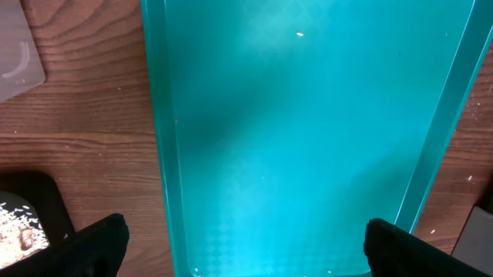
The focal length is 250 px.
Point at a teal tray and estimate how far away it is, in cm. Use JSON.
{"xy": [310, 89], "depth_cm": 24.4}
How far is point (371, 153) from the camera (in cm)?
27.9
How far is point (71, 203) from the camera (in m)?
0.281
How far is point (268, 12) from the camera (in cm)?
21.4
